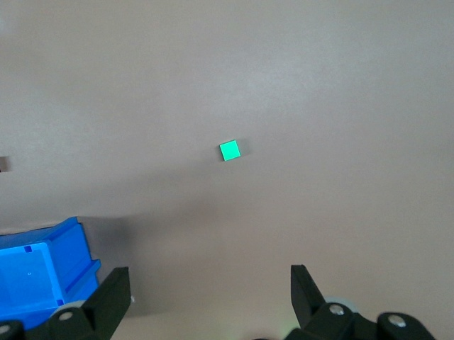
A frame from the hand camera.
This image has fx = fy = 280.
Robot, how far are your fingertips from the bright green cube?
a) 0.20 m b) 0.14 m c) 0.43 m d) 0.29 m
c
